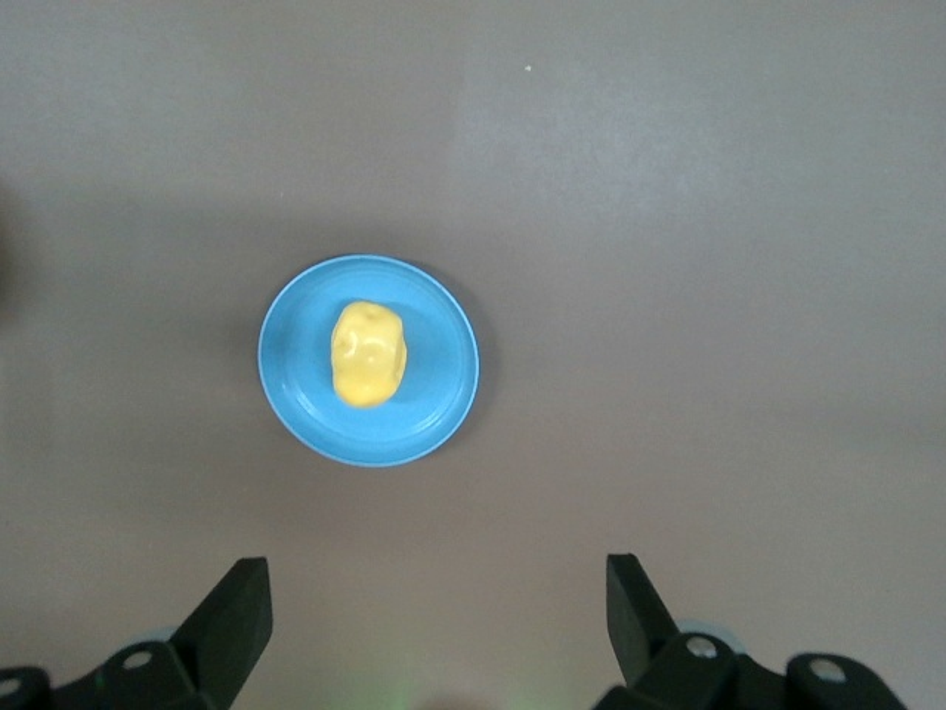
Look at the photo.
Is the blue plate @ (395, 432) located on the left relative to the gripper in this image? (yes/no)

Yes

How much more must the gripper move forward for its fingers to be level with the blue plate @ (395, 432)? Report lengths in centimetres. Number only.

37.9

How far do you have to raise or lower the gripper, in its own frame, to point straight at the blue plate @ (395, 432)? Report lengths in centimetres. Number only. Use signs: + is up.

-5.6

